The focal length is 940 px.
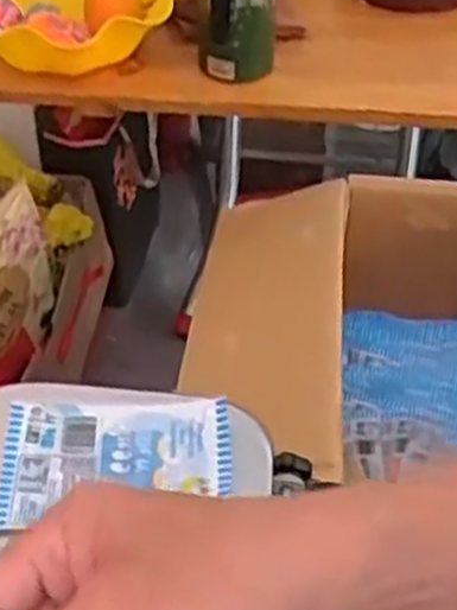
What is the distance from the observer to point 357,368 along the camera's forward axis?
91.4 cm

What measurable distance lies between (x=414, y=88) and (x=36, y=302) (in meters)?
0.457

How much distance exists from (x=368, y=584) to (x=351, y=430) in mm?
553

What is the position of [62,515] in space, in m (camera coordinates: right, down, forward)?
(-0.058, 0.073, 0.331)

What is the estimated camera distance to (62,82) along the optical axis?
0.935 m

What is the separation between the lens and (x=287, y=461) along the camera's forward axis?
46.1cm

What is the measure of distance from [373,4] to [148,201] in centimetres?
53.4

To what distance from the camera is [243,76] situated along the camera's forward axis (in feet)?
3.093

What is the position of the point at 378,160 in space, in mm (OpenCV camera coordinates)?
(261, -251, 1624)

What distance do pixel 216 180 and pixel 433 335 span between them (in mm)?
767

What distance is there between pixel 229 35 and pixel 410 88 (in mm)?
198

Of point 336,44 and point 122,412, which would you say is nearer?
point 122,412

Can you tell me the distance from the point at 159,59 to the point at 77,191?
1.023 feet

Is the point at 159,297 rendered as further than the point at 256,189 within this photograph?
No

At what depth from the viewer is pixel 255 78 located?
936 mm

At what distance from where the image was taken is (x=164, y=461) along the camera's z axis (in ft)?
1.435

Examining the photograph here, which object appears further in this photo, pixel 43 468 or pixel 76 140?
pixel 76 140

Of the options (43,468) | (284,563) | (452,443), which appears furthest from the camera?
(452,443)

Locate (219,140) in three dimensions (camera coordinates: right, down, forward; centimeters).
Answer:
(-1.6, -27.5, 156.6)

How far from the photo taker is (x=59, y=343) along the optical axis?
1185 millimetres

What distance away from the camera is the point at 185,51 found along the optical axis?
97.1 centimetres

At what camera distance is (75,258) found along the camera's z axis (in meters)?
1.173

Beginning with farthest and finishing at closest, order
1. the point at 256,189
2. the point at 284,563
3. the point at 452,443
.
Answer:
the point at 256,189 > the point at 452,443 > the point at 284,563
